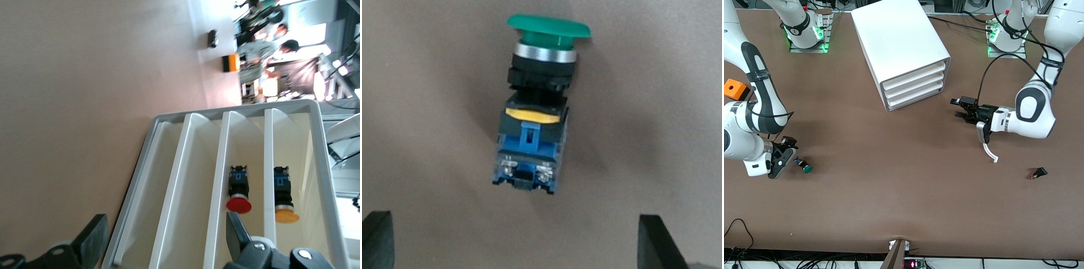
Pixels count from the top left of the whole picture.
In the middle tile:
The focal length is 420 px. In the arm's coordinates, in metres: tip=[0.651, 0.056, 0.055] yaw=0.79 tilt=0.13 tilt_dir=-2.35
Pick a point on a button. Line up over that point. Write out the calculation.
Button: pixel (536, 105)
Where the gripper would land: (531, 196)
Offset right in the image ≈ 0.003 m
Offset up in the image ≈ 0.042 m
Image right, in the arm's axes = (cos(yaw), sin(yaw)) = (cos(0.79), sin(0.79)) = (0.704, 0.710)
Image up, in the arm's axes = (-sin(yaw), cos(yaw)) = (-0.710, 0.704)
Move = offset right × image right + offset up × image up = 0.003 × (0.704, 0.710) + 0.042 × (-0.710, 0.704) = (-0.028, 0.032) m
New position = tip + move = (0.651, 0.056) + (-0.028, 0.032) = (0.623, 0.088) m
Length of the move = √((-0.028)² + 0.032²) = 0.043 m
Lined up before the move (within 0.02 m)? 0.043 ≥ 0.02, so no
